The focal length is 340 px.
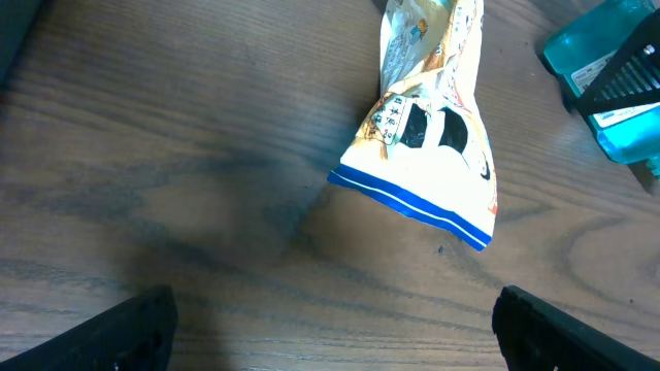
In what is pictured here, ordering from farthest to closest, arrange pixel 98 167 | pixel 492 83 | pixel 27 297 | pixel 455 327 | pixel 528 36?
pixel 528 36
pixel 492 83
pixel 455 327
pixel 98 167
pixel 27 297

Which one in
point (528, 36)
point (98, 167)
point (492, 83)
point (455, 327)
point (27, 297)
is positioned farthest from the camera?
point (528, 36)

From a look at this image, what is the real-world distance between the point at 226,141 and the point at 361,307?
0.119 m

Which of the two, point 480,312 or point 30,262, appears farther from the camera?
point 480,312

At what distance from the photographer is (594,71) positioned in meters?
0.285

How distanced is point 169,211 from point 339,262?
93 mm

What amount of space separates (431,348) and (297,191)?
0.121 metres

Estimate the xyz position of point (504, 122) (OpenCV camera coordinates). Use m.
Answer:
(0.142, -0.053, 0.274)

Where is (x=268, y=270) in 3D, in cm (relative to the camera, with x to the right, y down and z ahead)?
(-3.3, 4.4, 17.4)

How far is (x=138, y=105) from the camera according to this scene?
6.90 inches

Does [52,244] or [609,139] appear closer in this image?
[52,244]

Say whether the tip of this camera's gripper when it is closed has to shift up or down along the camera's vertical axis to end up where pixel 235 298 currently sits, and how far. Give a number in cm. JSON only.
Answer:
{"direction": "down", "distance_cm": 2.2}

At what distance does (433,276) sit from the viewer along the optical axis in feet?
0.682

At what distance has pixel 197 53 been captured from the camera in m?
0.196

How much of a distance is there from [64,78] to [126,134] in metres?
0.041

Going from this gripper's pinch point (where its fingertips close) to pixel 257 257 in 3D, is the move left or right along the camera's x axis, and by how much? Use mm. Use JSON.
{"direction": "left", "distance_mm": 38}

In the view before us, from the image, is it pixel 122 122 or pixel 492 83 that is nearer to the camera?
pixel 122 122

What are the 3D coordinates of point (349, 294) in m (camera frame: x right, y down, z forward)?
(0.009, 0.060, 0.186)

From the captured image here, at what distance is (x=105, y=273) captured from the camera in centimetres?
14.9

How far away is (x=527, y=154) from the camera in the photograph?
272mm

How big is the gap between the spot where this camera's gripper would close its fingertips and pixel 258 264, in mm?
87

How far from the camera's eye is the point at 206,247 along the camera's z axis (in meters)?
0.167

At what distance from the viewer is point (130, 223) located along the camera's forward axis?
6.22 inches

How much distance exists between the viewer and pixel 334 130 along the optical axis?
8.36 inches

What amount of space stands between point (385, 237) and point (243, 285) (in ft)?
0.284

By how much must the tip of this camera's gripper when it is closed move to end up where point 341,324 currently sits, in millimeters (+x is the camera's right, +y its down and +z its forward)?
(6, 41, 85)

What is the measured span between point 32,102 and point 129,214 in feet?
0.234
